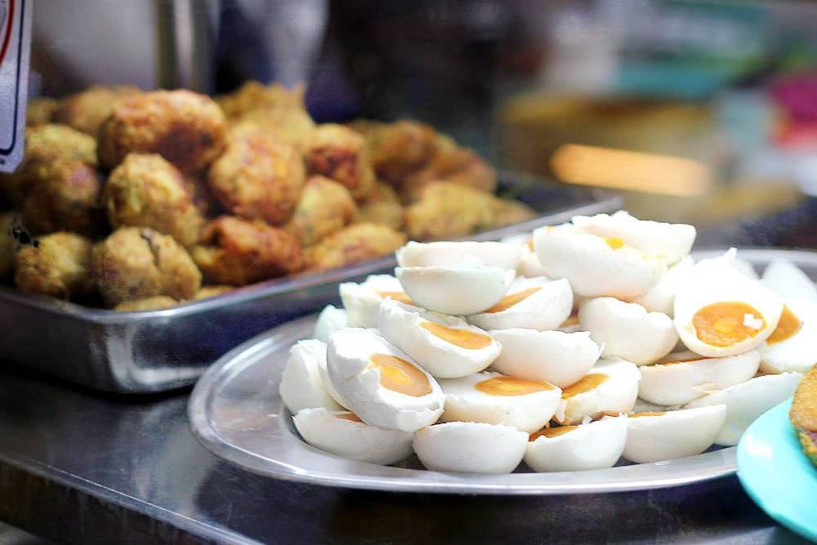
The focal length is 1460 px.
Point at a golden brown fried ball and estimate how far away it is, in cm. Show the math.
Pixel: (458, 212)
Edges: (404, 216), (530, 209)
Span in pixels = √((530 - 404)² + (216 - 209)²) = 126 px
True span ≈ 9.3 cm
Distance from the camera = focal length · true span / span in pixels = 1460 · 9.3 / 126 = 107.8 cm
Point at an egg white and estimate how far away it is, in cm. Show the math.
Pixel: (352, 437)
Edges: (292, 421), (411, 453)
Span in pixels = √((411 - 292)² + (453 - 421)²) = 123 px
True span ≈ 5.9 cm
Distance from the camera = focal length · true span / span in pixels = 1460 · 5.9 / 123 = 70.0 cm
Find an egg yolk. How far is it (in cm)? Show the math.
Pixel: (511, 386)
Edges: (474, 386), (552, 386)
Span in pixels = 552 - 474 = 78 px
True span ≈ 3.8 cm
Distance from the camera = focal length · true span / span in pixels = 1460 · 3.8 / 78 = 71.1 cm
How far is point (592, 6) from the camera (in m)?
1.153
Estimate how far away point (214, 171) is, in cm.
91.9
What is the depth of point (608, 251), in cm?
73.9
